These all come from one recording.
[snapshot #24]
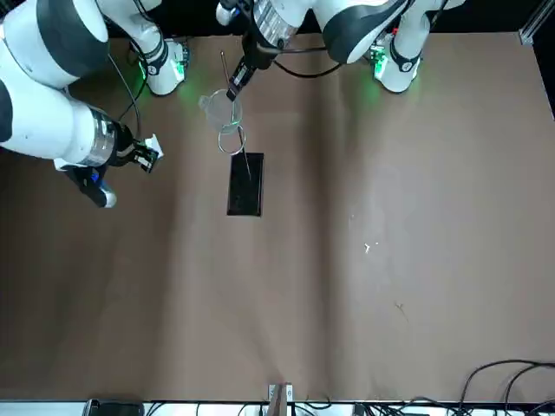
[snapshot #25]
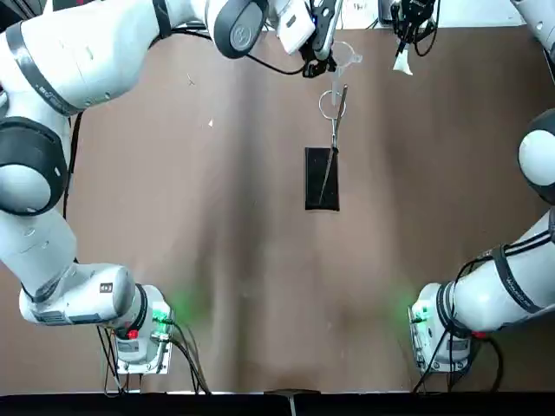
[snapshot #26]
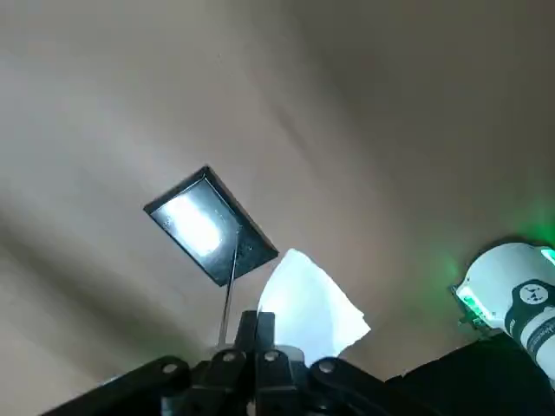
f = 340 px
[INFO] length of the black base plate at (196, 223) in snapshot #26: 20 cm
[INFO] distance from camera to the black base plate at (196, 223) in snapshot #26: 56 cm
